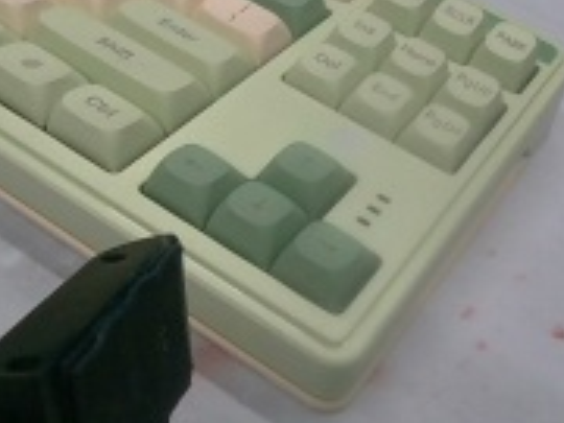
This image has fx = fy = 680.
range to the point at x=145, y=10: 206 millimeters
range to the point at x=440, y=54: 203 millimeters
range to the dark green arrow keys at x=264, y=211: 159 millimeters
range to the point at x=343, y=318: 150 millimeters
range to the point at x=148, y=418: 86 millimeters
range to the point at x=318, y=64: 198 millimeters
